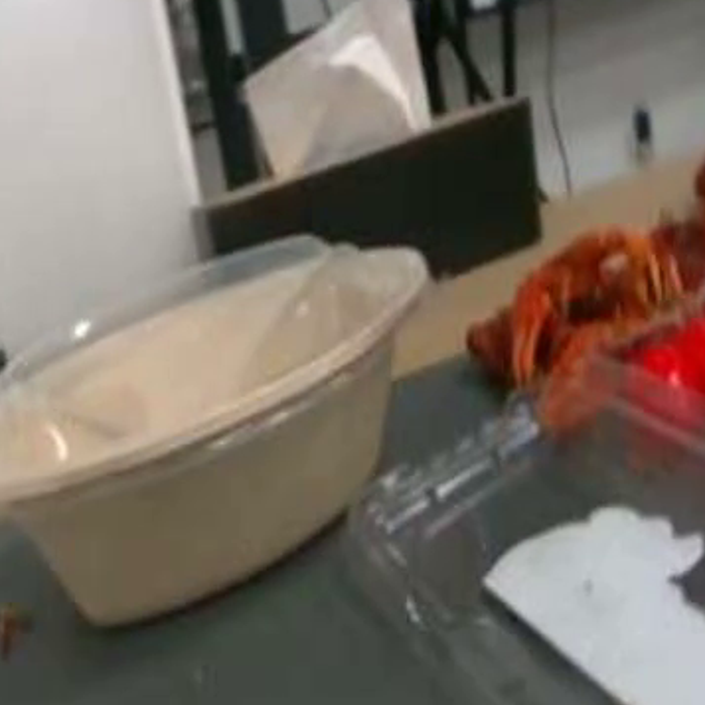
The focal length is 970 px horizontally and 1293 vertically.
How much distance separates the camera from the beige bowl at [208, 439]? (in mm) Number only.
319

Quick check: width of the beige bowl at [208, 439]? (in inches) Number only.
5.9

